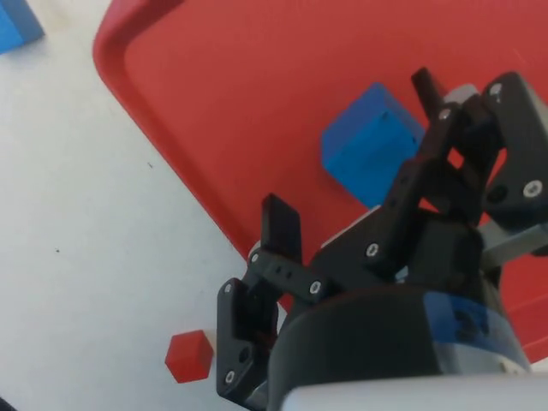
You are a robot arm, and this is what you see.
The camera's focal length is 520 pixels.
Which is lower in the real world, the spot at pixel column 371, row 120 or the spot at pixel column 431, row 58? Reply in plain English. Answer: The one that's lower is the spot at pixel column 431, row 58.
